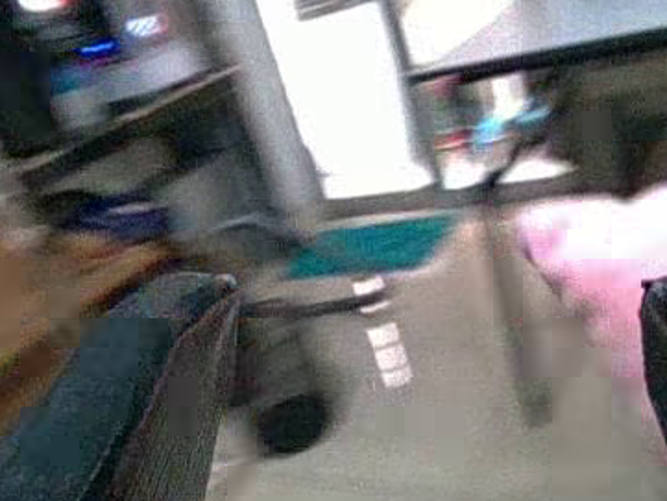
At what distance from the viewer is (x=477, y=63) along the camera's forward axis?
3.334ft

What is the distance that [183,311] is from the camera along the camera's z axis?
83 mm

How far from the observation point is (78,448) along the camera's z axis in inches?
2.51

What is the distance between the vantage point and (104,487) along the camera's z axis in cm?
6.1

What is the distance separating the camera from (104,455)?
63 millimetres

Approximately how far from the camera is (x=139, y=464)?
67 millimetres

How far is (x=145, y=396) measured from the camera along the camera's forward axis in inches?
2.73

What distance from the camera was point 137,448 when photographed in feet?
0.22

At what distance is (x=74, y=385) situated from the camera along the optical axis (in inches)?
2.80
